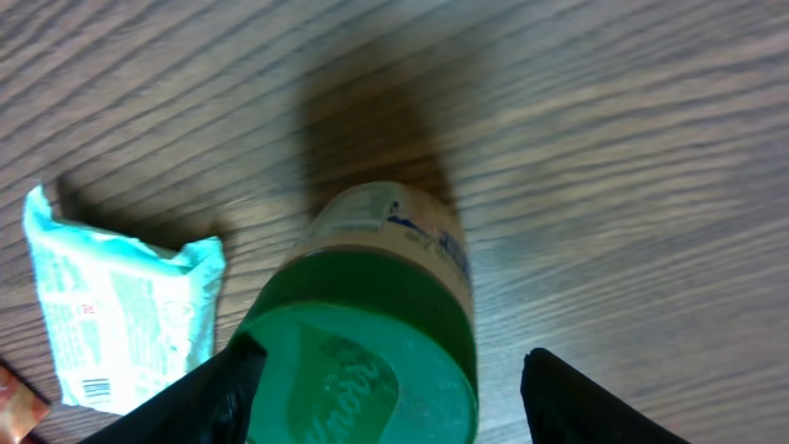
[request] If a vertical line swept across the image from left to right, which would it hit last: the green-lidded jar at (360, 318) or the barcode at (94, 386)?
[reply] The green-lidded jar.
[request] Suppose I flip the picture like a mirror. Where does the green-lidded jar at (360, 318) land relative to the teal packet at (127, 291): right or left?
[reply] Left.
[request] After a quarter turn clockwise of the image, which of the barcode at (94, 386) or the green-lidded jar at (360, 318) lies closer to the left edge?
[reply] The barcode.
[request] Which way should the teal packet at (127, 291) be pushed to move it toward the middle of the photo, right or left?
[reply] Right.
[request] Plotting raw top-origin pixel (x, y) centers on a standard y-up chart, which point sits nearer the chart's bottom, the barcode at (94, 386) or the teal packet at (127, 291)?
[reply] The teal packet.
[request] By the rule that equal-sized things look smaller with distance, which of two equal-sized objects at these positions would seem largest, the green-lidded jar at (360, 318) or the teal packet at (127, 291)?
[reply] The green-lidded jar.
